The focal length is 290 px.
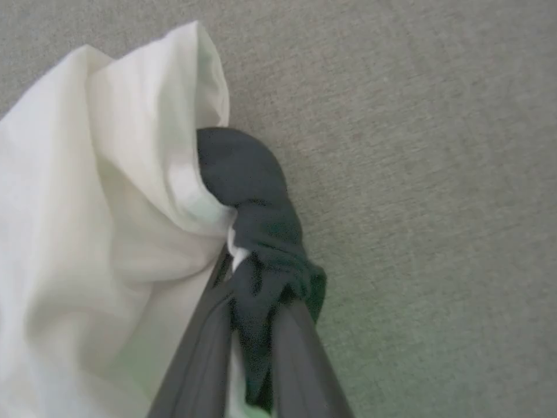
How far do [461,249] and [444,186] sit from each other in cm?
2.4

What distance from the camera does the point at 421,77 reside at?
0.387ft

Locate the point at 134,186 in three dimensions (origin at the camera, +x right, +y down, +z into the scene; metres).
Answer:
(-0.043, -0.007, 0.081)

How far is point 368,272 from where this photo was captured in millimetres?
108

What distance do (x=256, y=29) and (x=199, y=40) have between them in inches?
1.99

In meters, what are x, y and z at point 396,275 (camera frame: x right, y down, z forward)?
(0.042, 0.024, 0.107)

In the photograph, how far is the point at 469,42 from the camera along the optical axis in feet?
0.396

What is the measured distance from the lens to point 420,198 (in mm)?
110

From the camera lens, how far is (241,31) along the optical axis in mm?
124

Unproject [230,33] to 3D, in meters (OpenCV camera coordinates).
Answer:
(-0.022, -0.078, 0.124)

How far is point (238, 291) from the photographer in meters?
0.073

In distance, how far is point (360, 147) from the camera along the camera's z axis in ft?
0.373

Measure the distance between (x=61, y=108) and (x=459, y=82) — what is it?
0.142 m

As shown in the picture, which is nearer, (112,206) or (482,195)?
(112,206)

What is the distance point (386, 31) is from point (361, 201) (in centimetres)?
7.4

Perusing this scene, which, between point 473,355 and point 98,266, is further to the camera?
point 473,355

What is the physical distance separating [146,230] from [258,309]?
4.2 centimetres

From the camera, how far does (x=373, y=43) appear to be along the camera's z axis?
12.1 cm

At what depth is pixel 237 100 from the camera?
0.118 m

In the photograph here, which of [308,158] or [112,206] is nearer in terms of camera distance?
[112,206]
